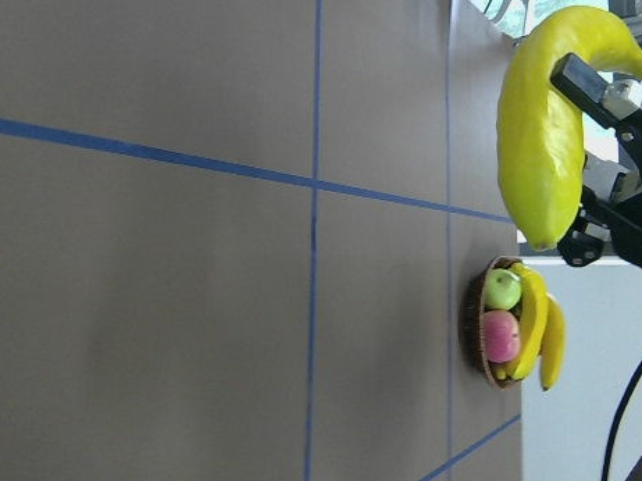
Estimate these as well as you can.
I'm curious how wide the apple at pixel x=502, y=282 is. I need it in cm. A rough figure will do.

Best guess: 6 cm.

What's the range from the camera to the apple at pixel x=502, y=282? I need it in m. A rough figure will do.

Looks like 1.11 m.

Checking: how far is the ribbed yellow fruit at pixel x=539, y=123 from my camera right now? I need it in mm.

Approximately 301 mm.

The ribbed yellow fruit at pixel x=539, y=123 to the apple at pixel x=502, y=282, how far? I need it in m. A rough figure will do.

roughly 0.86 m

